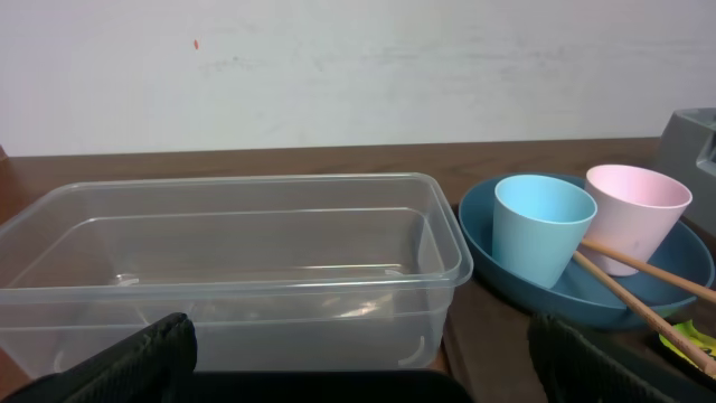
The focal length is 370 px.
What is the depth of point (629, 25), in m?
0.532
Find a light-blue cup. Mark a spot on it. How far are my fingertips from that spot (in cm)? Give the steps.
Where the fingertips would meet: at (357, 331), depth ≈ 9.5 cm
Light-blue cup: at (545, 208), depth ≈ 32.4 cm
Forward = object depth − fingertip depth = 32.4 − 9.5 = 22.9 cm
Right of the fingertips ≈ 16.6 cm
Down from the fingertips ≈ -2.8 cm
Straight-line distance = √(forward² + right² + down²) = √(22.9² + 16.6² + (-2.8)²) = 28.4 cm
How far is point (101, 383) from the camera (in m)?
0.062
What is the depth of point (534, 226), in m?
0.270
